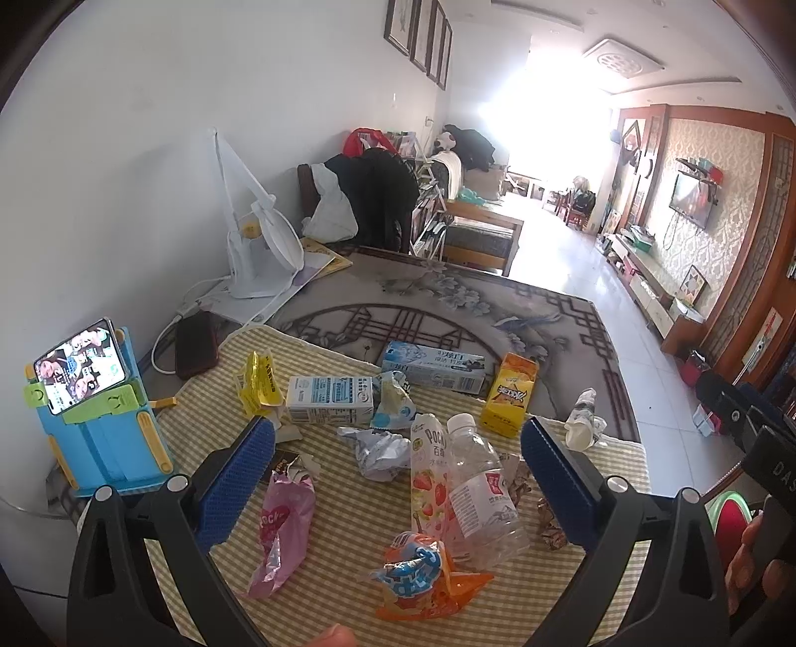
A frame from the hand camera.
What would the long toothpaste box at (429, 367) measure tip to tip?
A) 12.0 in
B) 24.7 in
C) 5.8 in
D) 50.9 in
C)
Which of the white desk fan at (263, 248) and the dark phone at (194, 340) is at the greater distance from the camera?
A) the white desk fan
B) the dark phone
A)
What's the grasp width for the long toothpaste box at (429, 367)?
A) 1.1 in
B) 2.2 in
B)
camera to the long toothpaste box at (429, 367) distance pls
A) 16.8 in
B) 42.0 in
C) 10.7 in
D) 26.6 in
A)
